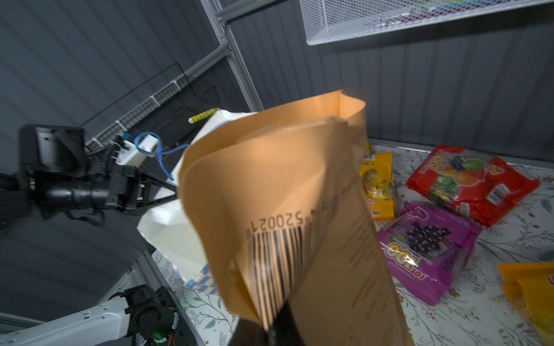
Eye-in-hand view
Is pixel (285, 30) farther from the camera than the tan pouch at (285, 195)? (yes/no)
Yes
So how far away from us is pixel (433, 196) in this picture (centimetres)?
44.2 cm
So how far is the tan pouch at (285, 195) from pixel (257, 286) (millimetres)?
31 mm
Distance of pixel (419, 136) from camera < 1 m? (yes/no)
Yes
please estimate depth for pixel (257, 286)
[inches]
2.6 in
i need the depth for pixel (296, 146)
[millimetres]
74 mm
